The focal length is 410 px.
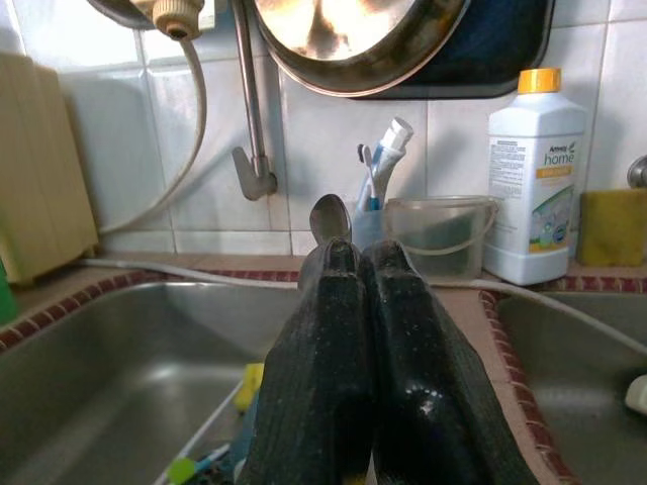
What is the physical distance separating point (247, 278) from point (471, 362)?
0.491m

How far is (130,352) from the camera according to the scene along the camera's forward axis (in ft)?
1.815

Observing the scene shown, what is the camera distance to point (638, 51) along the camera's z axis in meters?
0.449

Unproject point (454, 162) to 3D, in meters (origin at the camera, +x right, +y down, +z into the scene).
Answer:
(0.169, -0.096, 0.520)

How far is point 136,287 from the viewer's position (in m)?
0.554

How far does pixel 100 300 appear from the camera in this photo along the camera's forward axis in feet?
1.719

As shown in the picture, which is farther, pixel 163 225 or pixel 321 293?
pixel 163 225

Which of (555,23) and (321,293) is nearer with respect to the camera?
(321,293)

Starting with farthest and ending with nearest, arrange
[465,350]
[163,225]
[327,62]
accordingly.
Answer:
[163,225]
[327,62]
[465,350]

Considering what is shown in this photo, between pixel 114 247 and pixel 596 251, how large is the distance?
69.0 cm

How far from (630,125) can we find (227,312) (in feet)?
1.784

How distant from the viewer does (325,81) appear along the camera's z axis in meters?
0.483

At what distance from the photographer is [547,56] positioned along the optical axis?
0.466 metres

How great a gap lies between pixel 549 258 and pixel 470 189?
131 mm

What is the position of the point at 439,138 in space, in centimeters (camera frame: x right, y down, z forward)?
(14.8, -12.5, 51.6)

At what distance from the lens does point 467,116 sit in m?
0.502

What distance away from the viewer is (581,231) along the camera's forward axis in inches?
19.35

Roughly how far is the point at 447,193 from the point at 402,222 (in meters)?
0.118

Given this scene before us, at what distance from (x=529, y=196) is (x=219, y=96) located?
1.341 ft

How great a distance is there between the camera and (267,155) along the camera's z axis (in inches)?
22.31

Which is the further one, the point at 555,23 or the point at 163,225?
the point at 163,225

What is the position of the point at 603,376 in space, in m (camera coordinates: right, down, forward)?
(0.325, 0.162, 0.467)

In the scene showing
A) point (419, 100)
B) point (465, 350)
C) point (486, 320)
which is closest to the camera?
point (465, 350)
